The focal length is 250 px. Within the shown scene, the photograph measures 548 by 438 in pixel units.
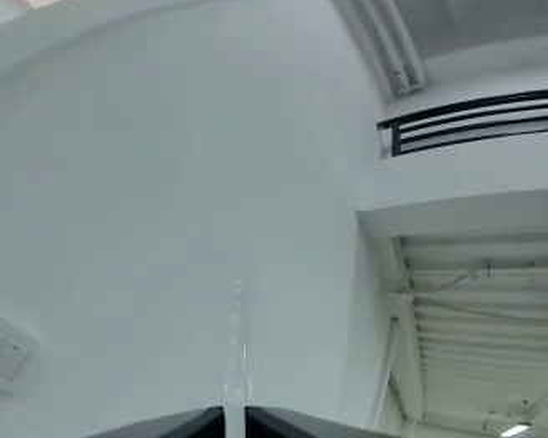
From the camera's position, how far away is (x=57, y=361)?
0.256 metres

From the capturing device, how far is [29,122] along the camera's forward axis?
301mm

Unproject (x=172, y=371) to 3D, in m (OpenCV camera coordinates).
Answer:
(-0.197, 0.295, 0.405)

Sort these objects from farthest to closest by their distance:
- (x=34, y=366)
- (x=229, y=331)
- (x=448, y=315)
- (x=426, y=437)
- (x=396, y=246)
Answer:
1. (x=426, y=437)
2. (x=448, y=315)
3. (x=396, y=246)
4. (x=229, y=331)
5. (x=34, y=366)

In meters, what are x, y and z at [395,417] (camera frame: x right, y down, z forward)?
(2.097, 3.019, 3.093)

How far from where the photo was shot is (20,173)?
282 millimetres

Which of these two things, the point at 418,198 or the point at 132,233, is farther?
the point at 418,198

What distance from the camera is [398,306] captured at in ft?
6.034

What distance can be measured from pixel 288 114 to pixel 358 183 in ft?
2.343

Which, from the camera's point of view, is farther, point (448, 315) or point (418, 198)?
point (448, 315)

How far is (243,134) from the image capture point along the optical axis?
721 millimetres

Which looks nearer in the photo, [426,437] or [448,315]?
[448,315]

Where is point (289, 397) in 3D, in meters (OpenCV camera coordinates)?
(0.068, 0.570, 0.686)

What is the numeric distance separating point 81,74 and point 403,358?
3.118 metres

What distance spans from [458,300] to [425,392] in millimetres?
2928

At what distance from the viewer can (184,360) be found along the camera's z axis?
0.433 metres

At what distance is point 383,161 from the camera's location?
156.9 cm

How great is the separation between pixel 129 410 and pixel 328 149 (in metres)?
1.211

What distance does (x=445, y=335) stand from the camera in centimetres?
220.5

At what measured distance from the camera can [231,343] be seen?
0.542 metres

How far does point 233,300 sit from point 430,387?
4.457 m

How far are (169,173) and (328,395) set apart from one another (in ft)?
3.408

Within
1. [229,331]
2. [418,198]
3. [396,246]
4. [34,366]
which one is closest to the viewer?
[34,366]
